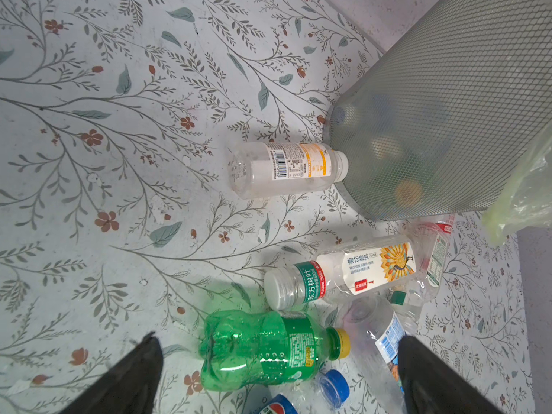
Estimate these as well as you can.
Prompt: Along the viewing direction, how far away is the green bottle @ (271, 350)? I need it in m. Return JSON.
Response: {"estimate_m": 0.222}

Prompt: Determine whether the spot at (330, 276) or the spot at (165, 371) is closer to the camera. Return JSON.
Response: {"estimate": "spot at (165, 371)"}

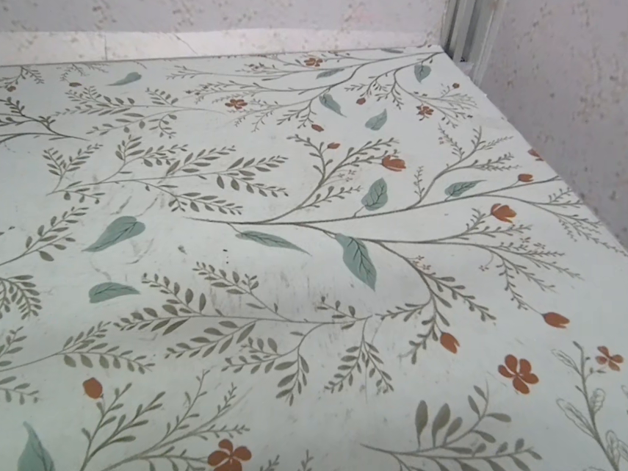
Prompt: Along the viewing direction, how far away is the spot at (435, 327)? I need it in m. Return JSON.
Response: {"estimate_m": 0.233}

Prompt: Determine whether the spot at (272, 250) or the spot at (435, 434) is closer to the camera. Return JSON.
Response: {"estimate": "spot at (435, 434)"}

